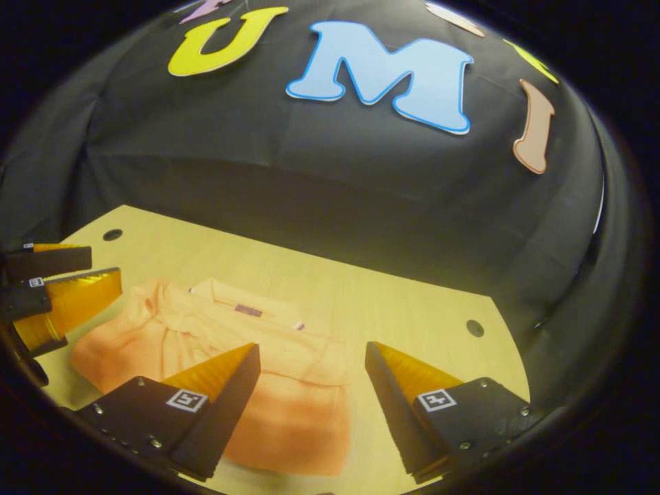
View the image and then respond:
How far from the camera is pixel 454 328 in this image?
1.153ft

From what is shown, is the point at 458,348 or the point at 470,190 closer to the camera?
the point at 458,348

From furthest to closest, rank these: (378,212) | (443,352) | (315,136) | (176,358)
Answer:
(378,212)
(315,136)
(443,352)
(176,358)

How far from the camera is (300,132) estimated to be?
1.151 ft

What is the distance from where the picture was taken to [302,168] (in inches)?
15.17

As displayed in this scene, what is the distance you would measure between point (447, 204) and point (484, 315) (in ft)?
1.014

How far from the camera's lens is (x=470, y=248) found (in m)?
0.429

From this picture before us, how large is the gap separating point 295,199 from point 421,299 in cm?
34.5

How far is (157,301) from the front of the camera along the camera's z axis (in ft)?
0.751

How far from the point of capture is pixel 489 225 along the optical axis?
39.4 centimetres

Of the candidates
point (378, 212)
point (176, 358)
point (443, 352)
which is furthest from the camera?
point (378, 212)

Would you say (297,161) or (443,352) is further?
(297,161)

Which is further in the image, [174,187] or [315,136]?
[174,187]

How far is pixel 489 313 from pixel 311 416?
19.00 inches

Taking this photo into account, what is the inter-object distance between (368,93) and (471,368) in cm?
58.1

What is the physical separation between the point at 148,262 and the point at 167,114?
16.25 inches

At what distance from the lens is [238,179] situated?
404 millimetres

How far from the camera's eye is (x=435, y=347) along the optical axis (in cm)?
30.3

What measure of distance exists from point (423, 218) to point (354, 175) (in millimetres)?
168

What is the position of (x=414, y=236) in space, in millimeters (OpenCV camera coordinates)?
(176, -26, 430)

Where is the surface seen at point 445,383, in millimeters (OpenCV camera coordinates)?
(62, 78, 80)

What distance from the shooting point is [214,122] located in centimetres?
34.2

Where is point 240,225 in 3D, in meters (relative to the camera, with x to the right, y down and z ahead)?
(-0.198, -0.057, 0.454)
